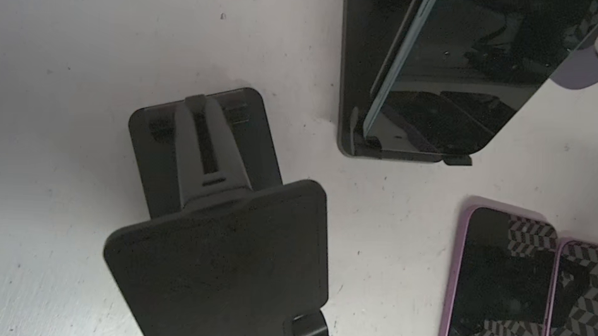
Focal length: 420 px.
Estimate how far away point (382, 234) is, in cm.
26.4
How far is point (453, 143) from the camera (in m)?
0.23
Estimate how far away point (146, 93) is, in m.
0.23
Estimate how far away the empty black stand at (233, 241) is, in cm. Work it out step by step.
Real size: about 7.1 cm
Endpoints: (118, 289), (326, 203)
Size in pixels = sqrt((326 - 118)^2 + (289 - 203)^2) = 225 px
Distance = focal length * real size / size in pixels = 420 * 7.1 / 225 = 13.3 cm
